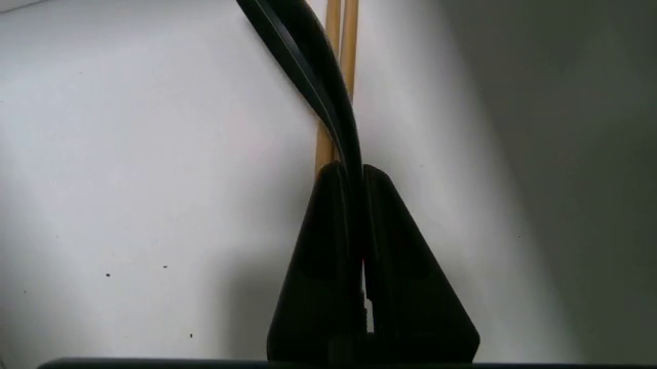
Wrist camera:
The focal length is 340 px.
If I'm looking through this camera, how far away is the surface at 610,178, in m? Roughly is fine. 0.17
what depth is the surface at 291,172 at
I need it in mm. 142
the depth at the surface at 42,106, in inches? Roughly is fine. 5
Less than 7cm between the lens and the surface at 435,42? No.
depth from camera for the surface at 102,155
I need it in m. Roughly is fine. 0.13
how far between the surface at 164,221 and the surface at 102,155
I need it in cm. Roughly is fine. 4
